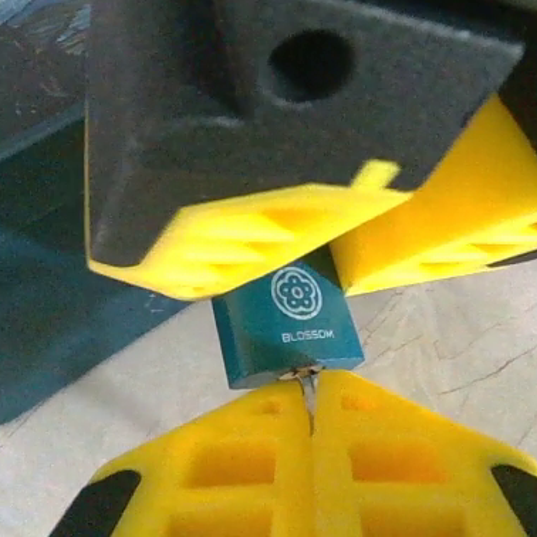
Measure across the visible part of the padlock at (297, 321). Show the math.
True span ≈ 2.3 cm
Edges: (220, 347), (347, 305)
Span in pixels = sqrt((347 - 220)^2 + (347 - 305)^2) = 134 px
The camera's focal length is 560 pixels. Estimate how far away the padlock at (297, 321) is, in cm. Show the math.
Distance from the camera = focal length * true span / span in pixels = 560 * 2.3 / 134 = 9.6 cm
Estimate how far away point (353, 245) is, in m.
0.10
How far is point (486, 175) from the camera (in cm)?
7.3
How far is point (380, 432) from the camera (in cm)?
7.1
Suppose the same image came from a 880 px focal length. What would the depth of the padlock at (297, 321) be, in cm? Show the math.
Distance from the camera = focal length * true span / span in pixels = 880 * 2.3 / 134 = 15.1 cm
